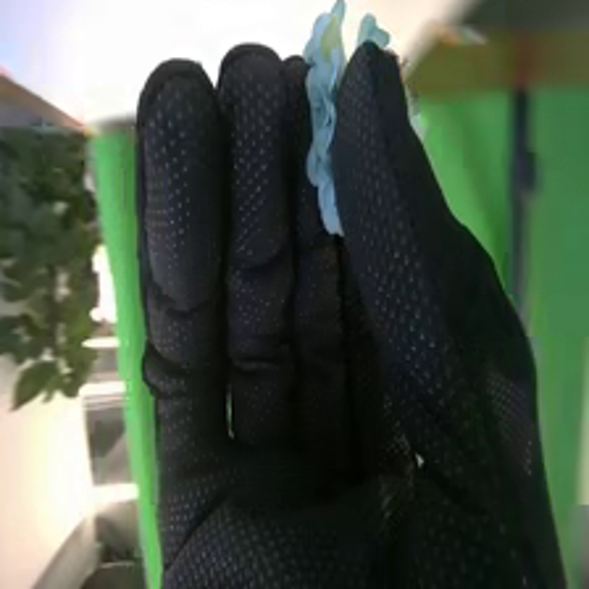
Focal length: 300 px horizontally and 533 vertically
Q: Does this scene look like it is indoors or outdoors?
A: Indoors
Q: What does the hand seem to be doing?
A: Holding a light blue, flower-like item
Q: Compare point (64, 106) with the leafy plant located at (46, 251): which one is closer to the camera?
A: Point (64, 106).
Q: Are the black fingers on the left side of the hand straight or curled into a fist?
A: They are held mostly straight.
